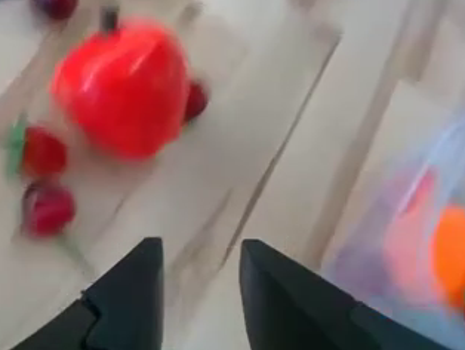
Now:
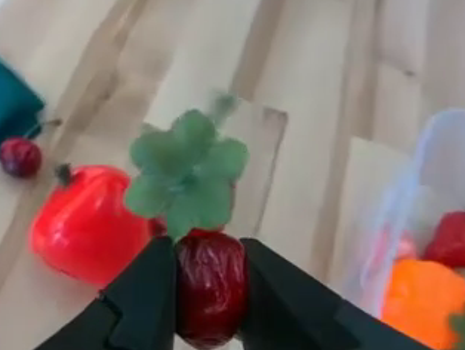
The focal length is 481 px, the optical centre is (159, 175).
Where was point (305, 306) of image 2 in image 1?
on the gripper
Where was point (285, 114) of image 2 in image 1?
[338, 36]
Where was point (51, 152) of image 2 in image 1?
out of view
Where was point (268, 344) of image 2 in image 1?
on the gripper
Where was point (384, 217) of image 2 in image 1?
[411, 165]
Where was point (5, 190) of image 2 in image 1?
[27, 28]
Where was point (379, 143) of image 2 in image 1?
[422, 93]
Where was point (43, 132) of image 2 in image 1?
out of view
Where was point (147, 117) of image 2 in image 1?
out of view
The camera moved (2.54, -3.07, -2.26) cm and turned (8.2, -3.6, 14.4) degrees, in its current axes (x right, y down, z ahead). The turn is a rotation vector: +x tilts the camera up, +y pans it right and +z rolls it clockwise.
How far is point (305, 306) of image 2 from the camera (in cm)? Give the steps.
Match in image 1: it moves with the camera, so can't triangulate
Estimated depth: about 7.2 cm
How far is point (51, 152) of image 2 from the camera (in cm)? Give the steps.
Match in image 1: out of view, so can't triangulate
Estimated depth: about 28.9 cm
